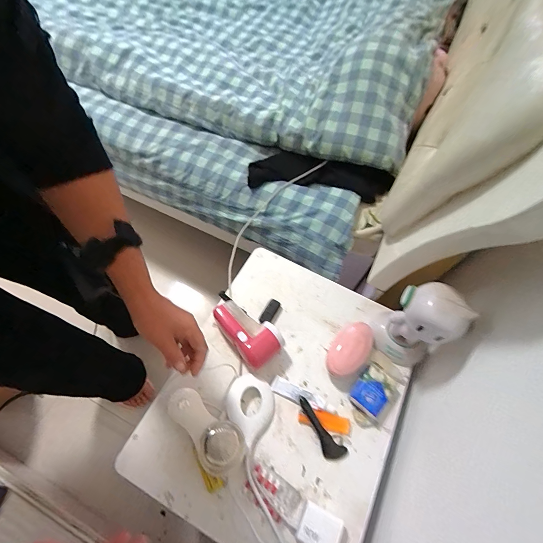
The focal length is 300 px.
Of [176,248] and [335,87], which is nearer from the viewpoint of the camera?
[335,87]

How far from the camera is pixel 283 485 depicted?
45.9 cm

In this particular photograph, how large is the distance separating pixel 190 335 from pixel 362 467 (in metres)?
0.356

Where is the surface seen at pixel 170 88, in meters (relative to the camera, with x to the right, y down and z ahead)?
(-0.271, -0.487, 0.792)

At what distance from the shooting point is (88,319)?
2.439ft

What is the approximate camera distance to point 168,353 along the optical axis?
0.376 meters

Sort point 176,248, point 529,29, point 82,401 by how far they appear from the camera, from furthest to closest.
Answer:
point 176,248, point 82,401, point 529,29

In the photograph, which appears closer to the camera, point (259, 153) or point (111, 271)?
point (111, 271)

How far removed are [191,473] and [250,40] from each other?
1.199 m

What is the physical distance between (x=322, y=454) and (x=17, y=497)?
0.756m

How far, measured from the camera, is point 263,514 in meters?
0.442

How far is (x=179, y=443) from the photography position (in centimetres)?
48.1

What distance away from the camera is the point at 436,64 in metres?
0.783

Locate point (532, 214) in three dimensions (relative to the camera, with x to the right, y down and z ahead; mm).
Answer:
(240, -52, 273)

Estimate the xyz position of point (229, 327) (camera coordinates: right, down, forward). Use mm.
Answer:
(-73, 98, 522)

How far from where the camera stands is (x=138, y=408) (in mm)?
916

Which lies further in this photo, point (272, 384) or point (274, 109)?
point (274, 109)

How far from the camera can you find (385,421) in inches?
19.99

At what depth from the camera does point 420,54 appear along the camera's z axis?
0.712m

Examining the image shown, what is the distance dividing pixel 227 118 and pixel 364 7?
738 mm

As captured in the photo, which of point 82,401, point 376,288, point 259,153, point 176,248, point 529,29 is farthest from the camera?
point 176,248

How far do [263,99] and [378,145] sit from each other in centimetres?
32.8

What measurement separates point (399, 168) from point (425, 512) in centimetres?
70.6
